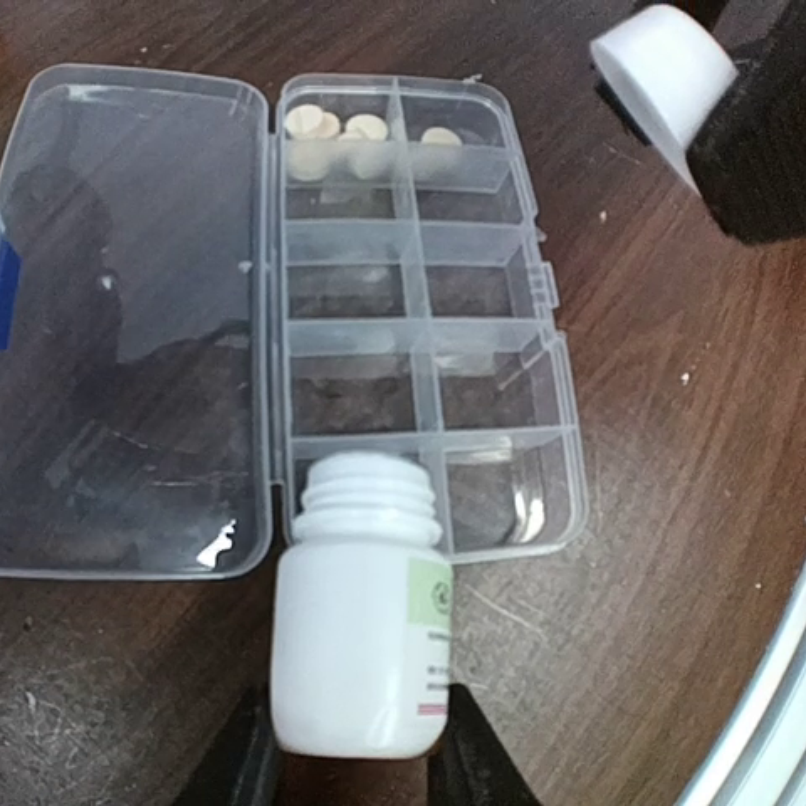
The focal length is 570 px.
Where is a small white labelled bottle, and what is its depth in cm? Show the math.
Location: (363, 580)
Opposite edges: (276, 603), (449, 608)
Span in the image = sqrt((449 - 276)**2 + (608 - 603)**2) = 173 px
Real span ~ 2.6 cm
Distance from the camera = focal length * real span / span in the image = 570 * 2.6 / 173 = 8.6 cm
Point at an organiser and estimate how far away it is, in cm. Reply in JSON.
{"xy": [198, 314], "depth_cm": 13.6}
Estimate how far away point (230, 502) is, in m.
0.126
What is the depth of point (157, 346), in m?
0.133
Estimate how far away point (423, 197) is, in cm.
14.7
